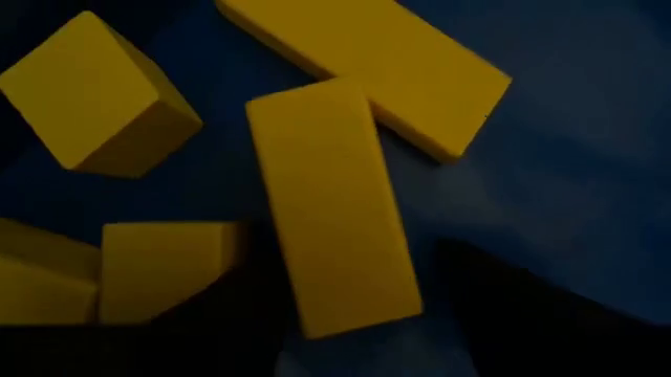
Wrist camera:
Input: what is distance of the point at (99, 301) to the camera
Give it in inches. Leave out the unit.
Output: 3.1
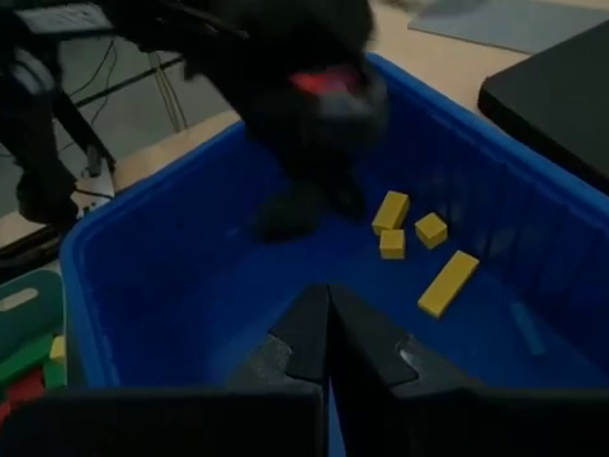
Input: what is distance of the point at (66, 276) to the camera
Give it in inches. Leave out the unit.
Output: 17.3
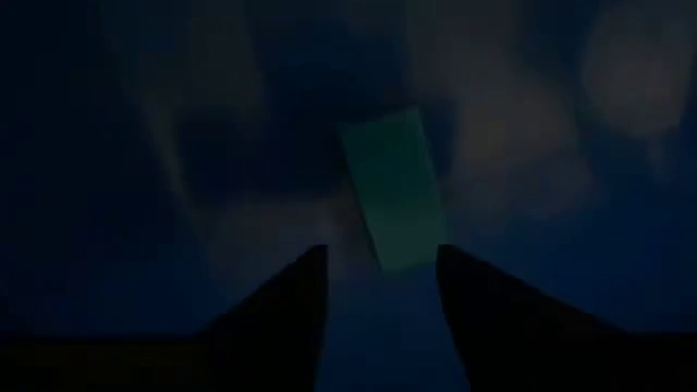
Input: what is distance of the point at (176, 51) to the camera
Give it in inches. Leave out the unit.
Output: 4.5
